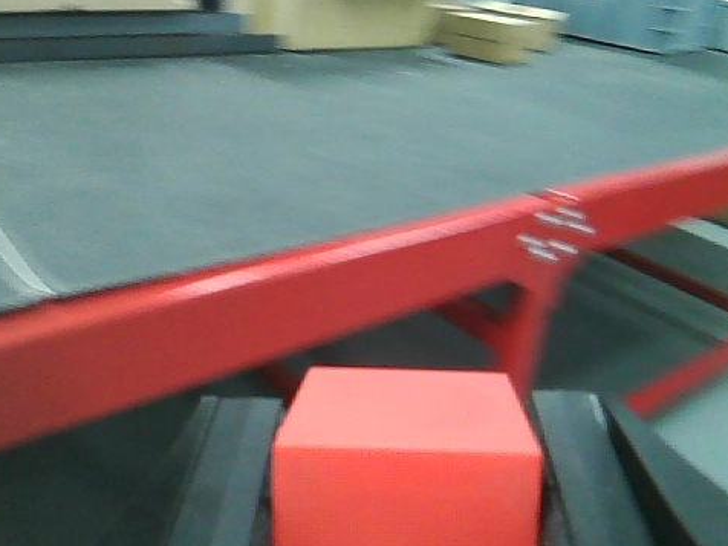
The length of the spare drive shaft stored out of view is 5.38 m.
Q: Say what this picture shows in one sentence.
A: A red block sits between dark gripper fingers in front of a long, dark, flat surface edged by a red metal frame.
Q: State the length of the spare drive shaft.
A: The spare drive shaft is 5.38 m long.
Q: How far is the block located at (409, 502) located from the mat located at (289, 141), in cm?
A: 100.5 cm
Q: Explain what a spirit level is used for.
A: A spirit level is used to check whether a surface is perfectly horizontal or vertical.
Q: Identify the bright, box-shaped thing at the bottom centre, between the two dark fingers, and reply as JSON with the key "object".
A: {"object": "red block"}
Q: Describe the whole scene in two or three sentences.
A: A wide, dark grey-green surface, which looks like a conveyor belt, stretches across the view with a red frame along its near edge and red supports below. A red block is in the foreground between dark gripper fingers. Cardboard-coloured boxes and pale blue shapes are in the background, and the image is somewhat blurry.
